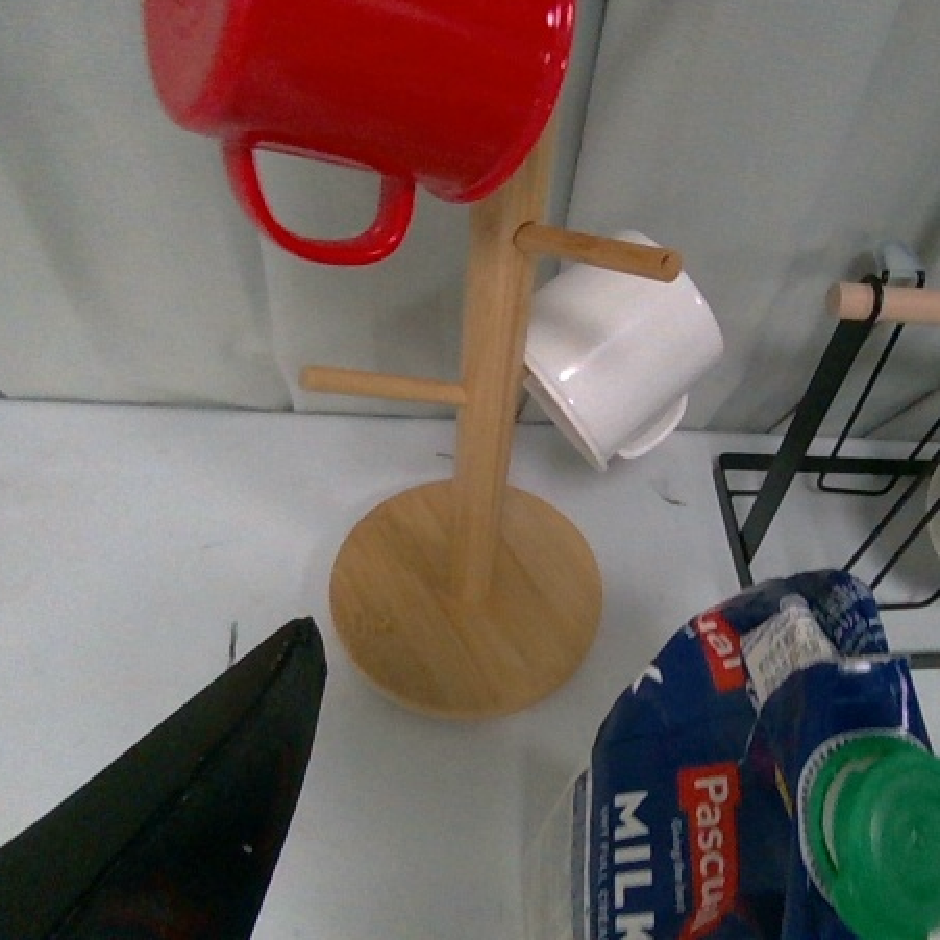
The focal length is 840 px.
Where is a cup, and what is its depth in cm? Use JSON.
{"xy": [409, 63], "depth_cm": 16.3}
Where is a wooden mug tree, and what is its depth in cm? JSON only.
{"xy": [463, 580], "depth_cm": 36.6}
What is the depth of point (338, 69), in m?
0.158
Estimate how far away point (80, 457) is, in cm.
41.6
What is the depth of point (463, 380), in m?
0.283
